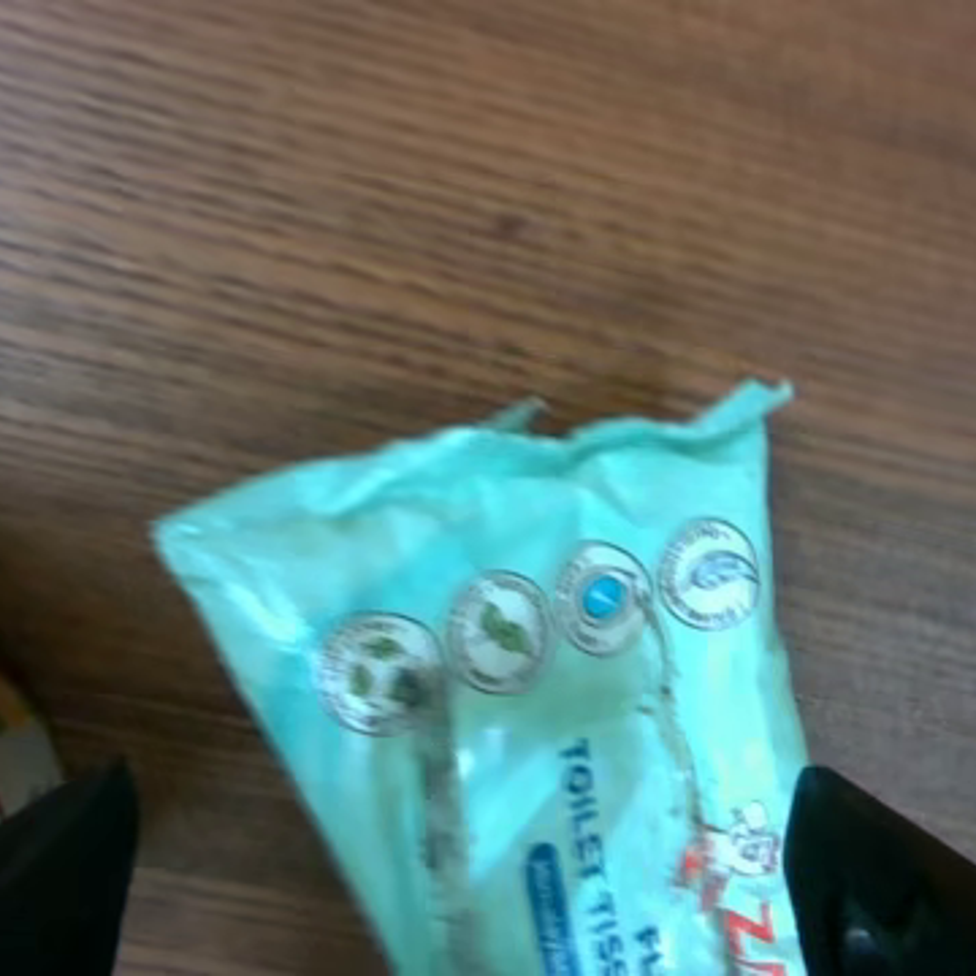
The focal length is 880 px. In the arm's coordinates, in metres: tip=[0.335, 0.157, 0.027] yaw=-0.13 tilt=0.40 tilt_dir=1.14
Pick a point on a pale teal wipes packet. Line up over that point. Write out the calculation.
Pale teal wipes packet: at (483, 592)
Where the gripper would land: (450, 779)
Offset right in the picture: about 0.004 m
Offset up in the picture: about 0.022 m
Picture right, in the arm's axes = (cos(yaw), sin(yaw)) = (cos(-0.13), sin(-0.13)) = (0.992, -0.130)
Picture up, in the arm's axes = (-sin(yaw), cos(yaw)) = (0.130, 0.992)
Move = offset right * picture right + offset up * picture up = 0.004 * (0.992, -0.130) + 0.022 * (0.130, 0.992) = (0.007, 0.021) m
New position = tip + move = (0.335, 0.157) + (0.007, 0.021) = (0.342, 0.178) m
Distance to move = sqrt(0.007^2 + 0.021^2) = 0.022 m
Lined up before the move (within 0.02 m)? 0.022 >= 0.02, so no
